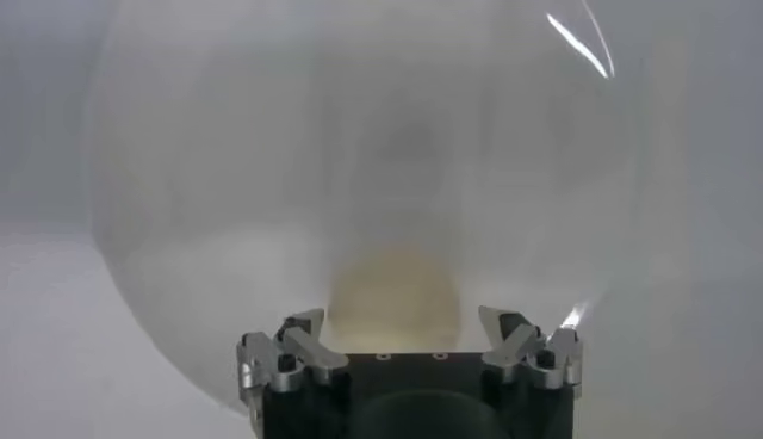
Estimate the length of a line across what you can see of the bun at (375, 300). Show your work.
Physical size ≈ 8.3 cm
Endpoints: (329, 300), (459, 300)
Size in pixels = 459 - 329 = 130 px
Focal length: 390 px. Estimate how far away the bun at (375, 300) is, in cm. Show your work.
Depth = focal length · physical size / size in pixels = 390 · 8.3 / 130 = 24.9 cm
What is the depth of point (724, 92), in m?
0.291
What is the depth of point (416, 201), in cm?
24.3
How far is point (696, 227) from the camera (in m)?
0.298
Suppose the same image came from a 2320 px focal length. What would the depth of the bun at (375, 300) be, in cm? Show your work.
Depth = focal length · physical size / size in pixels = 2320 · 8.3 / 130 = 148.1 cm
